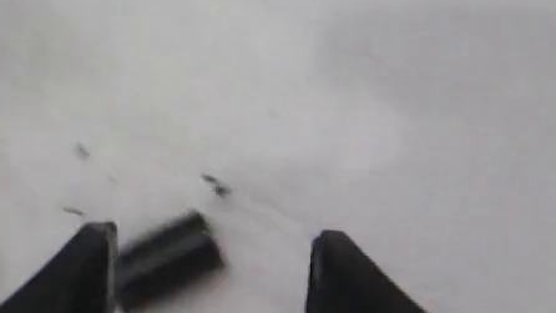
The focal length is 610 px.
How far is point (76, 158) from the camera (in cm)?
19.1
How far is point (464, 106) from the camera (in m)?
0.197
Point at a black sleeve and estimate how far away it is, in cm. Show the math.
Position in the image: (168, 261)
Edges: (147, 233), (177, 293)
Size in the image = √((177 − 147)² + (293 − 233)²) = 67 px
True size ≈ 2.0 cm
Depth = focal length × true size / size in the image = 610 × 2.0 / 67 = 18.2 cm
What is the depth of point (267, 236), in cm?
18.9
